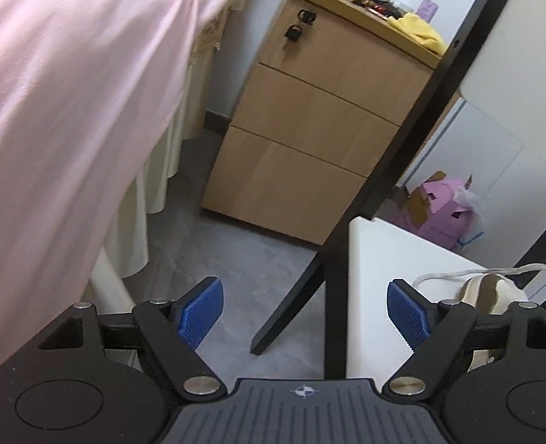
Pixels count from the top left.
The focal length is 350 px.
Distance, pixel 375,440 to the wooden drawer cabinet at 309,131?
A) 1345 mm
B) 358 mm
C) 694 mm
C
Can you measure the pink cover at 51,75 to the shoe at 491,290?
A) 950 mm
B) 432 mm
C) 1408 mm
D) 641 mm
B
Given pixel 44,338 and pixel 210,127, return the one closer to the camera.
A) pixel 44,338
B) pixel 210,127
A
what is distance of the pink cover at 51,75 to the camera
A) 41 mm
B) 154 mm
C) 21 mm
D) 80 mm
B
What's the depth of pixel 258,138 in this frame?
A) 715 mm
B) 1332 mm
A
